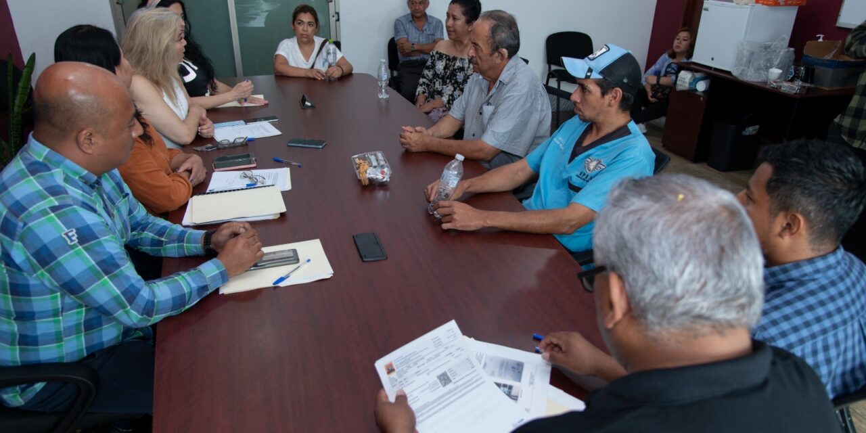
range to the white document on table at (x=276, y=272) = 1.58 m
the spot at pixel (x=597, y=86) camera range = 1.89 m
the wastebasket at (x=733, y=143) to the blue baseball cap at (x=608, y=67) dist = 2.62 m
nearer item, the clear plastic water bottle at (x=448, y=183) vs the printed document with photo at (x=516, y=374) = the printed document with photo
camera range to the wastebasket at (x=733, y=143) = 4.11 m
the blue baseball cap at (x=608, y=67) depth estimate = 1.87 m
